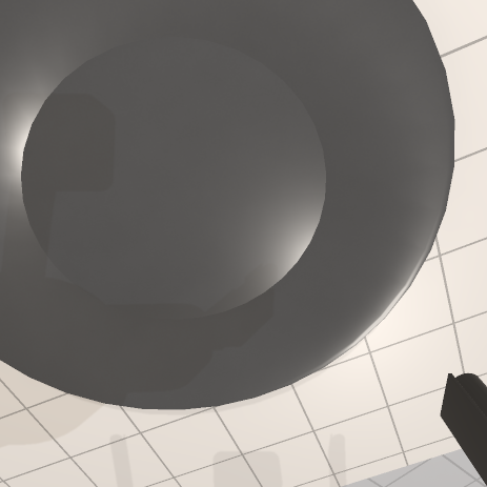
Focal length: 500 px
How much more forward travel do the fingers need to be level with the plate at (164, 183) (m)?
About 0.11 m.
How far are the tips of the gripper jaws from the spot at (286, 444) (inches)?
It measures 8 in.
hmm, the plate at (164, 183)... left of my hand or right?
Left, I think.
